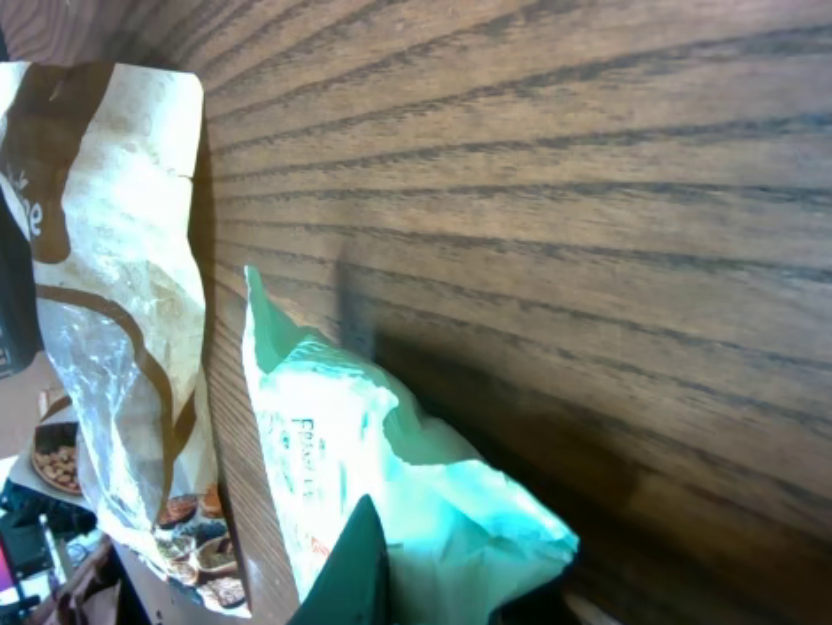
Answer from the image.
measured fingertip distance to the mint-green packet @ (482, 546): 2.7 centimeters
